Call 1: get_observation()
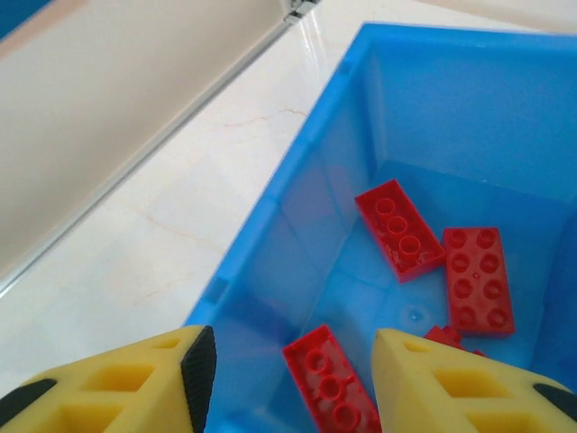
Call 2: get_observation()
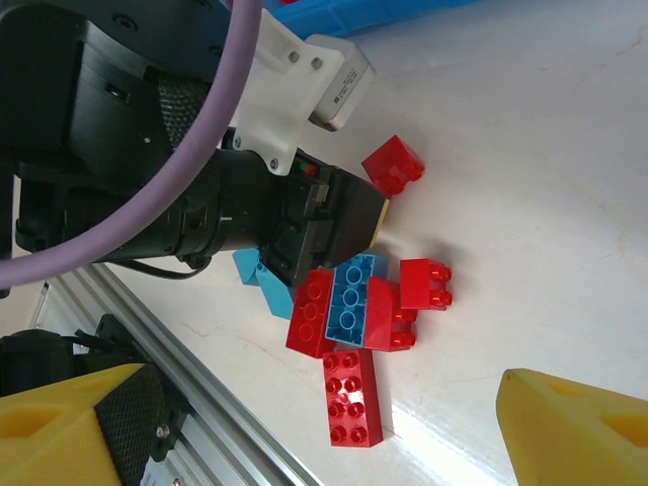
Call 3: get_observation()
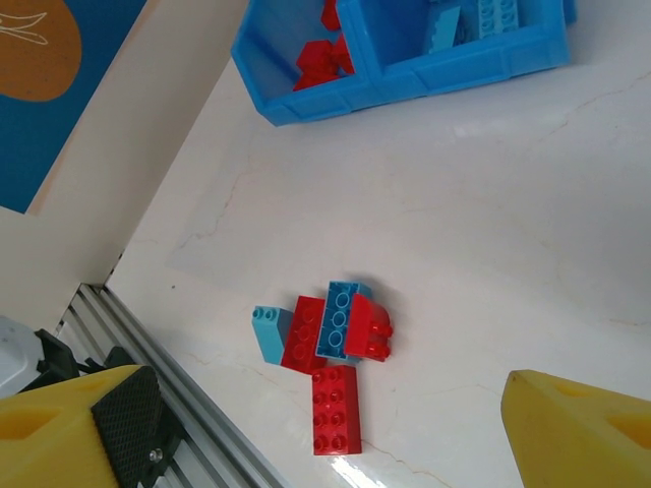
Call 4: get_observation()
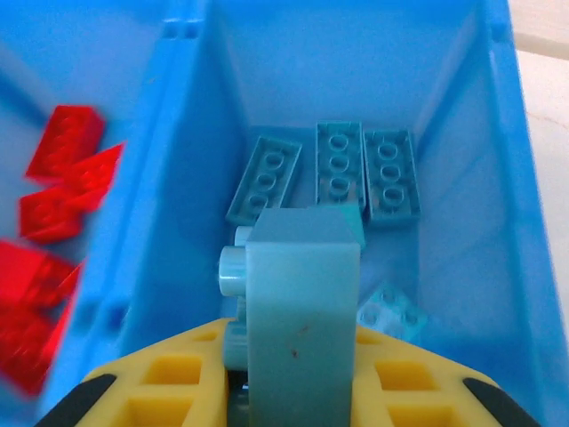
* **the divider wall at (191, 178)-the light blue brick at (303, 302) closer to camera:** the light blue brick
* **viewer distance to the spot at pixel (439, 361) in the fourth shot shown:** 69 millimetres
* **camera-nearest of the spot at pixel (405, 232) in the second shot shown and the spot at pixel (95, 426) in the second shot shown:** the spot at pixel (95, 426) in the second shot shown
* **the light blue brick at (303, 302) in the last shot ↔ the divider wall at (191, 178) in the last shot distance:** 120 millimetres
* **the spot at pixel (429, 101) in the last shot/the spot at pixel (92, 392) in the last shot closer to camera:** the spot at pixel (92, 392) in the last shot
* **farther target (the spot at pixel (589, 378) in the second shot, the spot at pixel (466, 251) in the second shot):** the spot at pixel (466, 251) in the second shot
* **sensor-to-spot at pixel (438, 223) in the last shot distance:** 200 millimetres
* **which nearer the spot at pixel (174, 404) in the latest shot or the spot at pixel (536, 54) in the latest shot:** the spot at pixel (174, 404) in the latest shot
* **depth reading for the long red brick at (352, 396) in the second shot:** 273 millimetres
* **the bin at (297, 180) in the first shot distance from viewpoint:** 174 millimetres
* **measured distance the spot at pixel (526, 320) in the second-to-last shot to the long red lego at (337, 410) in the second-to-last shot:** 151 millimetres
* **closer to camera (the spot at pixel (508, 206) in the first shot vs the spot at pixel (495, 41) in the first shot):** the spot at pixel (495, 41) in the first shot
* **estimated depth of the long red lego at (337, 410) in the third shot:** 304 millimetres
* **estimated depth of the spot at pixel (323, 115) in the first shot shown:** 182 millimetres
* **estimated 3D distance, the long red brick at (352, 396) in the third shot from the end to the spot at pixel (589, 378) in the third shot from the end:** 141 millimetres
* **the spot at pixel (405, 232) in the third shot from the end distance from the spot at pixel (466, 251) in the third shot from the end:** 46 millimetres
